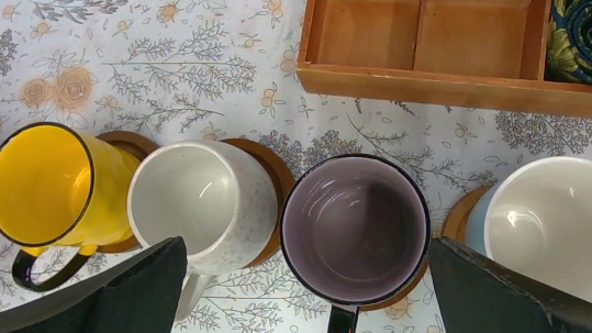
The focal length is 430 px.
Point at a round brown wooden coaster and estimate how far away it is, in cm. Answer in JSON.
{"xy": [125, 140], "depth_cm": 37.9}
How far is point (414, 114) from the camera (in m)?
0.350
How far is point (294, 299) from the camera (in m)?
0.347
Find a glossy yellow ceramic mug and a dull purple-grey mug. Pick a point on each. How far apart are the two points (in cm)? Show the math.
Glossy yellow ceramic mug: pixel (57, 182), depth ≈ 35.4 cm
Dull purple-grey mug: pixel (355, 221), depth ≈ 33.6 cm
Offset in the image plane ≈ 24.6 cm
Depth offset = 35.4 - 33.6 = 1.8 cm
Total distance = √(offset in the image plane² + depth offset²) = √(24.6² + 1.8²) = 24.7 cm
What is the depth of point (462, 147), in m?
0.340
